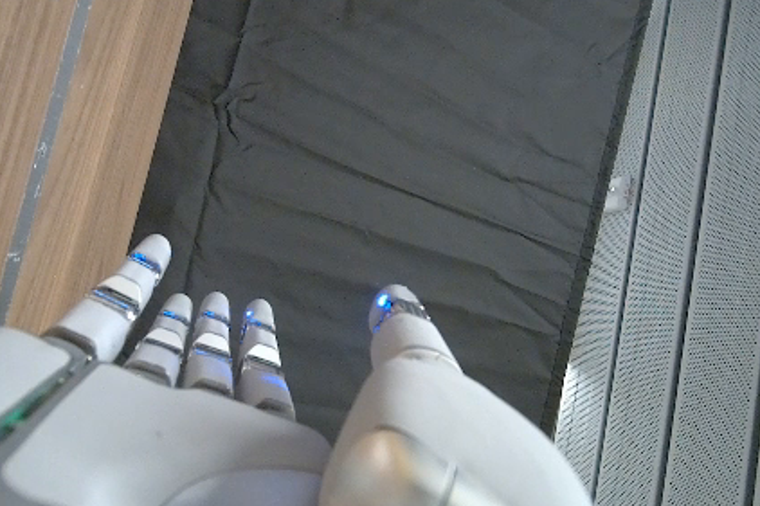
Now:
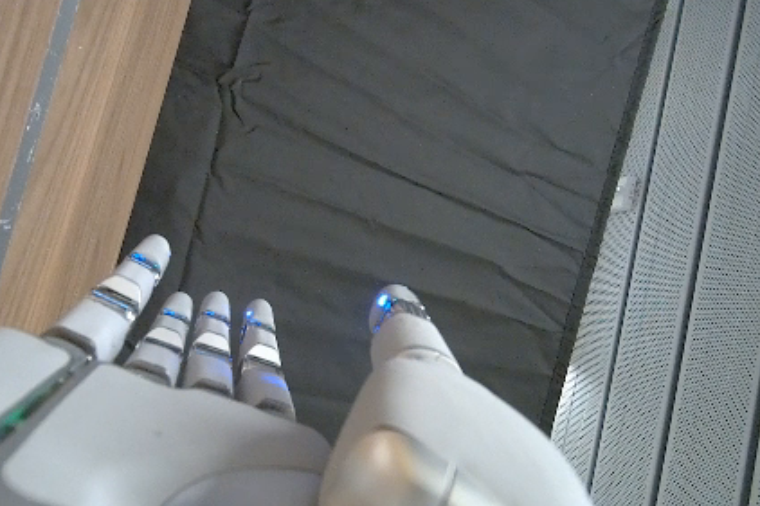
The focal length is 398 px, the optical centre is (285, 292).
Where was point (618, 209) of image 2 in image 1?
[612, 209]
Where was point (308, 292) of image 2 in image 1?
[307, 303]
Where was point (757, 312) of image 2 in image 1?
[753, 313]
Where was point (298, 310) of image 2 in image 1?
[296, 321]
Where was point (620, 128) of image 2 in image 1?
[609, 133]
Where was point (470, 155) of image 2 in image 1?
[463, 164]
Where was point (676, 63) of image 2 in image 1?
[665, 65]
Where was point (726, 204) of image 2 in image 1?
[719, 202]
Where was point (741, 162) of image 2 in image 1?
[732, 161]
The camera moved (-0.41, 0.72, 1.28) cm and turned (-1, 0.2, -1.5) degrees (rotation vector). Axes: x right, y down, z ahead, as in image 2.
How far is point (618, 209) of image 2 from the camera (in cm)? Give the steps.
Same point in image 1: (612, 209)
Lens distortion: small
With the camera's turn undone = (612, 209) rotated by (1, -0.2, 1.5) degrees = (613, 211)
Disparity in x = 613 - 618 = -5 px, too small to triangulate
Estimated depth ≈ 147.6 cm
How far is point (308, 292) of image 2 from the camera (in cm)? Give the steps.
Same point in image 1: (307, 303)
Lens distortion: small
With the camera's turn undone = (307, 303) rotated by (1, -0.2, 1.5) degrees = (305, 297)
Disparity in y = 297 - 292 = 5 px, too small to triangulate
Estimated depth ≈ 64.9 cm
